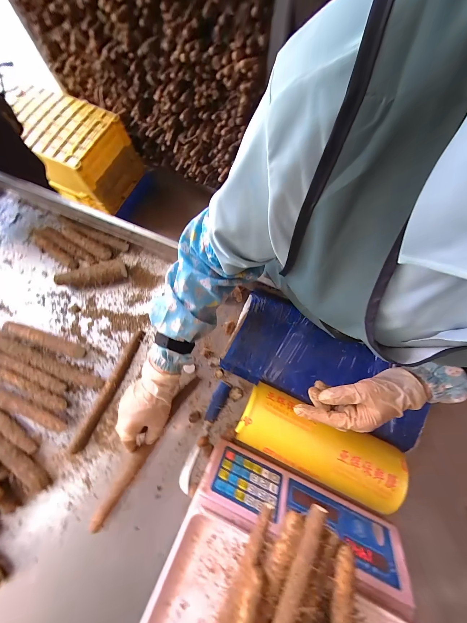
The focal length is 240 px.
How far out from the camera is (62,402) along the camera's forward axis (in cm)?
47.5

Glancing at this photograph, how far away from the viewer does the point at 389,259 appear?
186 millimetres

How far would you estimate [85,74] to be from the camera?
138.6cm

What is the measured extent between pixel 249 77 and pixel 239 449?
1.142 metres

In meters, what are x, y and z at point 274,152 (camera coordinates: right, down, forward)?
(0.028, -0.109, 0.166)

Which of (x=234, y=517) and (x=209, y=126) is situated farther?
(x=209, y=126)

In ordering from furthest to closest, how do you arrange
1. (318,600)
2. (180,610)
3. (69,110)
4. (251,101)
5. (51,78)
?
(51,78) > (69,110) > (251,101) > (180,610) > (318,600)

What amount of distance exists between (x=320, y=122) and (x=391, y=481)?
0.467m

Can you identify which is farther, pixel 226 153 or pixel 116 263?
pixel 226 153

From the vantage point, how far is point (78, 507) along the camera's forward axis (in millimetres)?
441

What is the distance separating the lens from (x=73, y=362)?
1.705 ft

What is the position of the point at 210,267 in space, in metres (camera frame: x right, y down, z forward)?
(-0.033, -0.062, 0.343)

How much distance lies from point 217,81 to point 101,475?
130.8 cm

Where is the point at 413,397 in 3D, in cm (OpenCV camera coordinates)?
(23.1, 11.0, 31.2)

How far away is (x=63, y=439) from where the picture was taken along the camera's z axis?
0.474 metres

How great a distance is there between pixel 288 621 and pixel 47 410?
49.2 cm

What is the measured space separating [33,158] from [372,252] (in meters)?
1.097

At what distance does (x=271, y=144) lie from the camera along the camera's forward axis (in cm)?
16.5

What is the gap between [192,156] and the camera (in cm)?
126.8

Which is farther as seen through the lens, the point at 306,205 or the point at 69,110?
the point at 69,110

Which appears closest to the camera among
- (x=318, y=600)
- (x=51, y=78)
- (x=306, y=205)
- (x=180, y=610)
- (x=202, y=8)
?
(x=306, y=205)

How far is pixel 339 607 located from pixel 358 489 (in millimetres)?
131

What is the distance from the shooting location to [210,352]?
0.503 m
